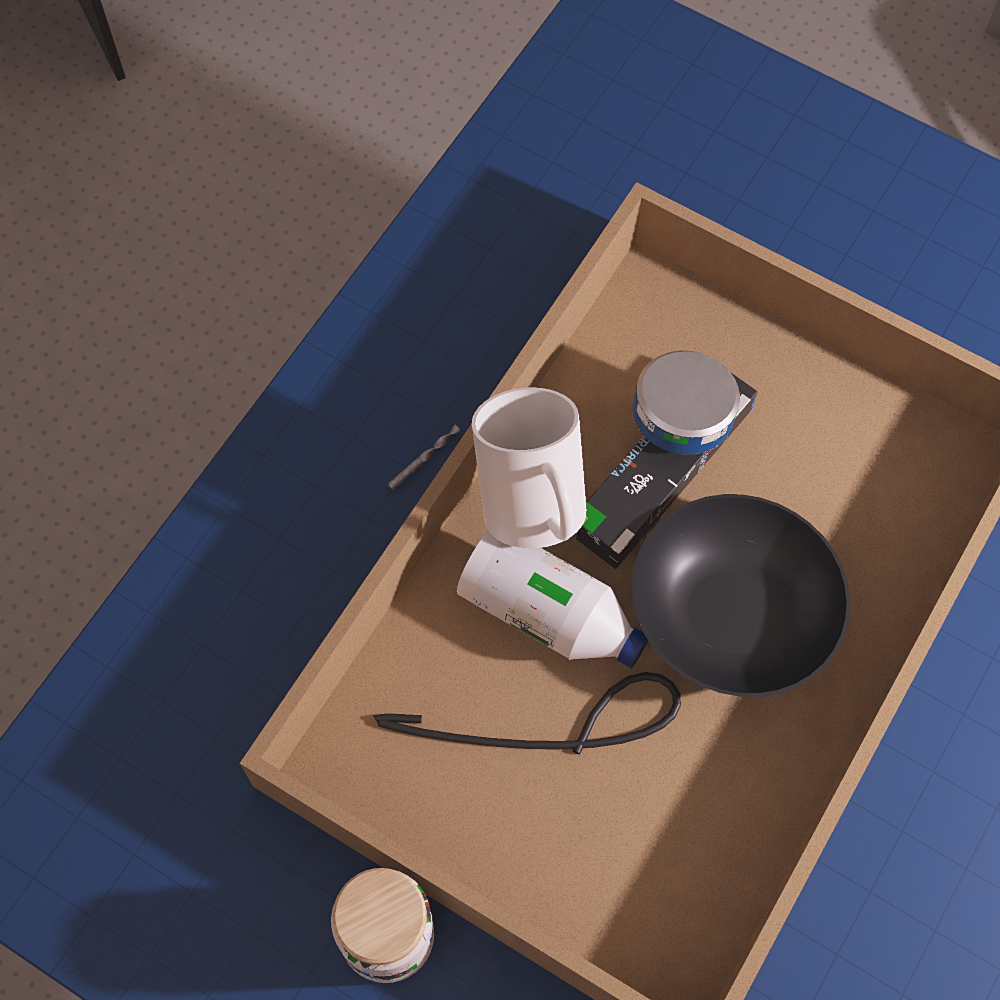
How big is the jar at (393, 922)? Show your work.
True size ≈ 6.9 cm
Edge pixels: (334, 937), (430, 913)
Size in pixels = √((430 − 334)² + (937 − 913)²) = 99 px
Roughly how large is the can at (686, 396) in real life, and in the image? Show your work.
True size ≈ 8.8 cm
Edge pixels: (673, 452), (698, 352)
Size in pixels = √((698 − 673)² + (452 − 352)²) = 103 px
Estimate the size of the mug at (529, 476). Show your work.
True size ≈ 12.5 cm
Edge pixels: (522, 388), (536, 547)
Size in pixels = √((536 − 522)² + (547 − 388)²) = 160 px
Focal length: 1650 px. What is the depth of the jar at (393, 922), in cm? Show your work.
Distance from the camera = focal length × true size ÷ size in pixels = 1650 × 6.9 ÷ 99 = 115.0 cm
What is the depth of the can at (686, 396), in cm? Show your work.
Distance from the camera = focal length × true size ÷ size in pixels = 1650 × 8.8 ÷ 103 = 141.0 cm
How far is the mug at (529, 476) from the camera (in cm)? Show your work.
Distance from the camera = focal length × true size ÷ size in pixels = 1650 × 12.5 ÷ 160 = 128.9 cm
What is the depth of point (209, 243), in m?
2.55
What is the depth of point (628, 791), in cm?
129.2
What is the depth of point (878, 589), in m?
1.36
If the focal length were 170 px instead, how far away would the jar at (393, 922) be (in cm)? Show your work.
Distance from the camera = focal length × true size ÷ size in pixels = 170 × 6.9 ÷ 99 = 11.8 cm
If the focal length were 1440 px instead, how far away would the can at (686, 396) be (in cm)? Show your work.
Distance from the camera = focal length × true size ÷ size in pixels = 1440 × 8.8 ÷ 103 = 123.0 cm
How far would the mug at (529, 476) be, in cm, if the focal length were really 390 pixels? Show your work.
Distance from the camera = focal length × true size ÷ size in pixels = 390 × 12.5 ÷ 160 = 30.5 cm
